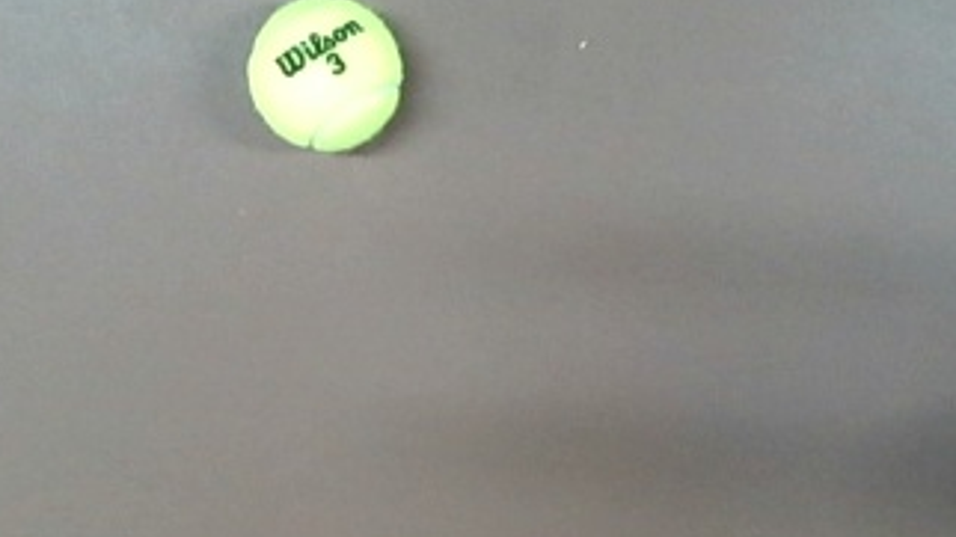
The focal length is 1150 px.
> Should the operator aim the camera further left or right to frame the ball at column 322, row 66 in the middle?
left
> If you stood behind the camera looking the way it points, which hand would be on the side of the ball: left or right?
left
